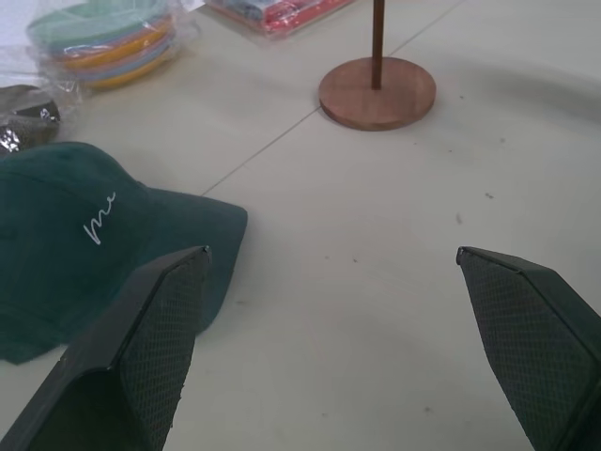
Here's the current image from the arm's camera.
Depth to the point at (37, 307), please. 10.6 in
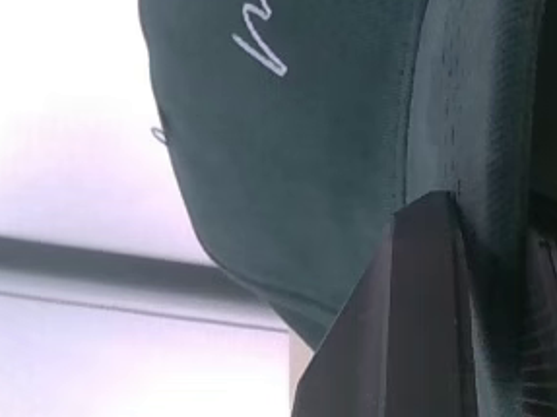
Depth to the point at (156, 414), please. 35.7 in
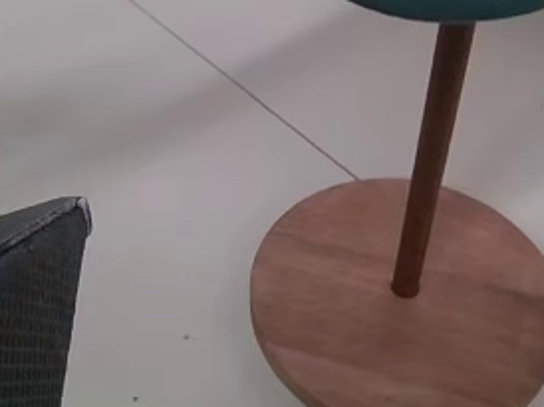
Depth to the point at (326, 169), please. 17.4 in
